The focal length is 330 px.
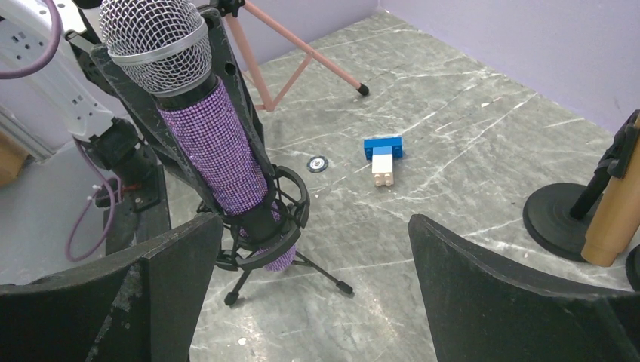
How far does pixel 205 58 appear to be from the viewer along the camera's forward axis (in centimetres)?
20.3

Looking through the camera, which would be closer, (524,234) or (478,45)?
(524,234)

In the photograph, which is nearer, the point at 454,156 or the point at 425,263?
the point at 425,263

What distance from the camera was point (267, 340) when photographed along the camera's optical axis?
42.1 cm

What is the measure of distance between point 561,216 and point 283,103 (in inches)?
22.45

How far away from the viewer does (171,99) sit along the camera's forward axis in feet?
0.670

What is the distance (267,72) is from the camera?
870mm

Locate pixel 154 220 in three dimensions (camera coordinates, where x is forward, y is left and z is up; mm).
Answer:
(601, 317, -76)

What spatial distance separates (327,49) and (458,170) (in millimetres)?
528

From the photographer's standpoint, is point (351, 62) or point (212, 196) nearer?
point (212, 196)

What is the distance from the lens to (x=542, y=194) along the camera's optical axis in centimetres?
45.2

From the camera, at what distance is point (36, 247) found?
2.053 feet

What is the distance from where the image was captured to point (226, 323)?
0.449 meters

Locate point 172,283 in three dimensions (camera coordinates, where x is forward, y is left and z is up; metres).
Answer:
(0.105, 0.049, -0.033)

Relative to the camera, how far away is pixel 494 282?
0.243ft

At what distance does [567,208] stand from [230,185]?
0.436m

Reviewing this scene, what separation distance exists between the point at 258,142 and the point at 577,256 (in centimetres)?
40.6

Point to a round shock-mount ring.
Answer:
(293, 197)
